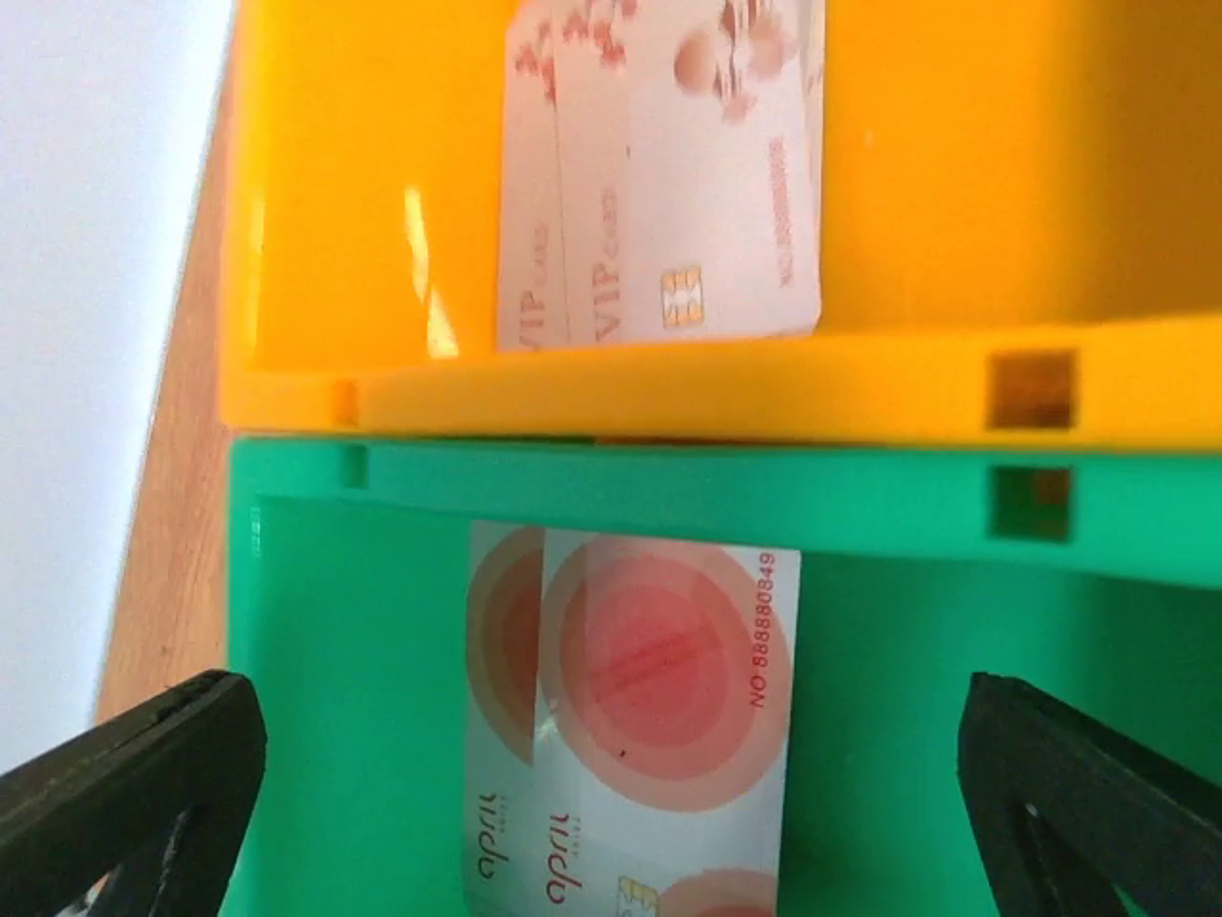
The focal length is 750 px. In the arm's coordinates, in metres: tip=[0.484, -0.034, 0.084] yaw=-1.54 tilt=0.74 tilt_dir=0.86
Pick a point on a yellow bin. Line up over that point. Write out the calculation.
Yellow bin: at (1024, 163)
Spot straight below the gripper: (748, 651)
Gap right in the picture ≈ 0.041 m
Gap up in the picture ≈ 0.086 m
Picture right, in the arm's axes = (cos(yaw), sin(yaw)) = (cos(-1.54), sin(-1.54)) = (0.031, -1.000)
Picture up, in the arm's axes = (-sin(yaw), cos(yaw)) = (1.000, 0.031)
Move = gap right · picture right + gap up · picture up = 0.041 · (0.031, -1.000) + 0.086 · (1.000, 0.031) = (0.087, -0.038) m
New position = tip + move = (0.484, -0.034) + (0.087, -0.038) = (0.571, -0.072) m
Distance to move = √(0.087² + (-0.038)²) = 0.095 m
Lined up already (within 0.02 m)? 0.095 ≥ 0.02, so no
